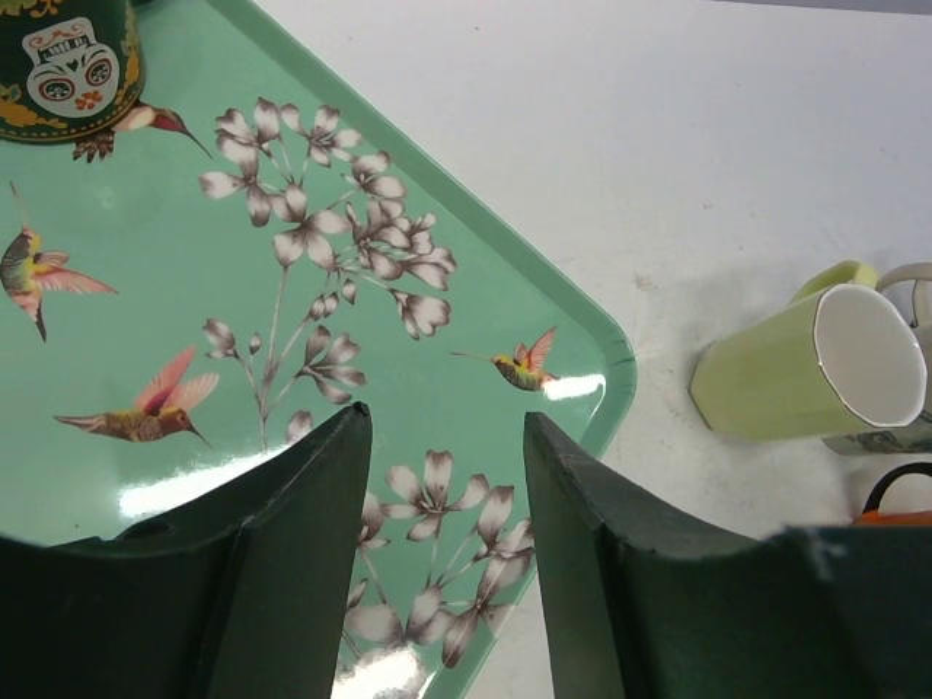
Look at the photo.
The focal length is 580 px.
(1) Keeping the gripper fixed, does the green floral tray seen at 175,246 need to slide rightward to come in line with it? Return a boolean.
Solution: true
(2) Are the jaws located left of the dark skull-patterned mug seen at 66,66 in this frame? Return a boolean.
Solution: false
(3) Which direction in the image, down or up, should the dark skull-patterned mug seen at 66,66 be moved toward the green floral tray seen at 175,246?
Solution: down
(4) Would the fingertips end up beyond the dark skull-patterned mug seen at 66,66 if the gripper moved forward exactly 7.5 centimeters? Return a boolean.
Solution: false
